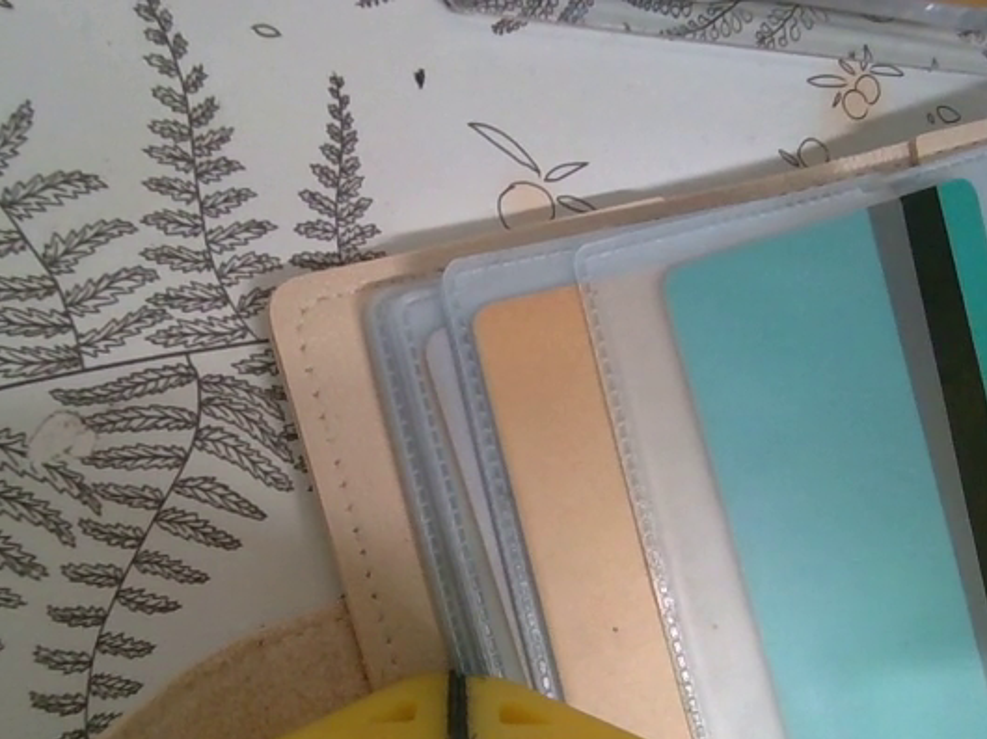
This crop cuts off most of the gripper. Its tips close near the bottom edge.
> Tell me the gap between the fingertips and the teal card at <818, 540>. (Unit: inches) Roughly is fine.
2 inches
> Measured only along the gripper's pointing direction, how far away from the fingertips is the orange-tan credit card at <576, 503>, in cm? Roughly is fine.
1 centimetre
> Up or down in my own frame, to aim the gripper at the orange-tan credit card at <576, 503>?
up
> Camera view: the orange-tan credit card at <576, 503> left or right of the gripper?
right
